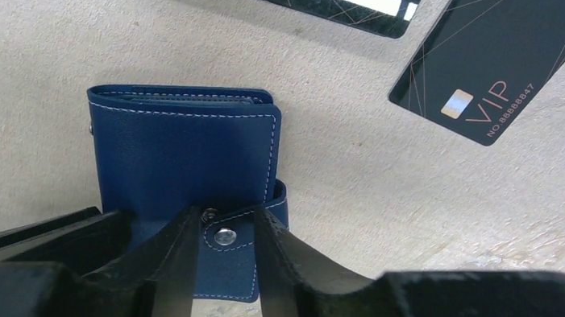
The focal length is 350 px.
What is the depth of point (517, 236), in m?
0.174
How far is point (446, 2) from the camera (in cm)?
12.7
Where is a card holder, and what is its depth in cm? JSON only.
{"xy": [187, 138], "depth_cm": 14.5}
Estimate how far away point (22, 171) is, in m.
0.166
